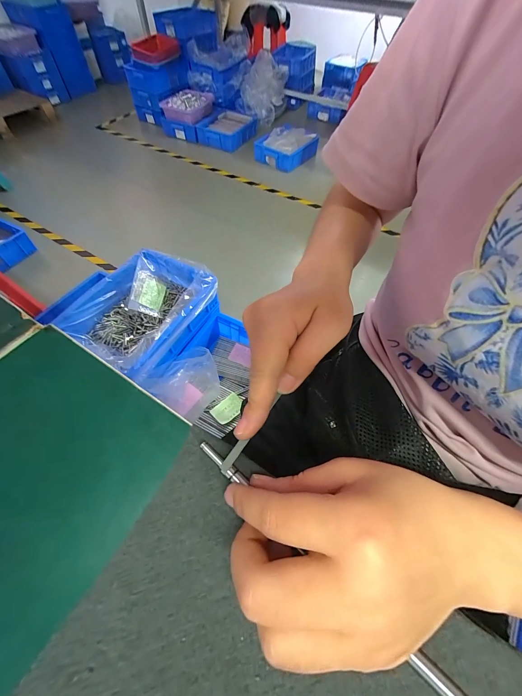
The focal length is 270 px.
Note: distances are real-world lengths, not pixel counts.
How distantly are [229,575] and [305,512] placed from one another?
0.214ft

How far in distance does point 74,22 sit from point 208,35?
72.6 cm

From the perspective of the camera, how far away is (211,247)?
1664mm

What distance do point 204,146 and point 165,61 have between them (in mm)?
411

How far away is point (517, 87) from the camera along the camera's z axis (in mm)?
133

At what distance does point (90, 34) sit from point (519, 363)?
253.9 centimetres

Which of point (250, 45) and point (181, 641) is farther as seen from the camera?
point (250, 45)

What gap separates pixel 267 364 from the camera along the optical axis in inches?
6.33

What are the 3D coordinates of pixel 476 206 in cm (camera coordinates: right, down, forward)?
(12.4, -8.1, 15.7)

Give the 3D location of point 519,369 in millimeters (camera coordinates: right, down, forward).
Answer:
(161, 14, 169)

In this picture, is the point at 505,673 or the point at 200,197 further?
the point at 200,197

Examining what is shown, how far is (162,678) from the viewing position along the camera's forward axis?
0.399ft

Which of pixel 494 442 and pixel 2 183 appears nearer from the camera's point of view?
pixel 494 442

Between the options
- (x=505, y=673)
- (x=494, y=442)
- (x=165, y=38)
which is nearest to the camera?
(x=505, y=673)

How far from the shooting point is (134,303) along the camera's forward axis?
795 mm

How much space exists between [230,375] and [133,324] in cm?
33.1

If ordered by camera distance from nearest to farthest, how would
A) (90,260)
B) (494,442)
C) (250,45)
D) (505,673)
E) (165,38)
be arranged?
1. (505,673)
2. (494,442)
3. (90,260)
4. (165,38)
5. (250,45)

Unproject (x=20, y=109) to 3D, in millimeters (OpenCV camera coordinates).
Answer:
(-1324, -1309, 1493)

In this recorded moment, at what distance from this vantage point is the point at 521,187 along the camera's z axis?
139mm

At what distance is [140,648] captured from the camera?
0.126 metres

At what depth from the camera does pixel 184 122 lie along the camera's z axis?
1.687 m

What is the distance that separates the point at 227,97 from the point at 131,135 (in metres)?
0.690

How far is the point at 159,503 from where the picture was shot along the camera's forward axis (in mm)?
156
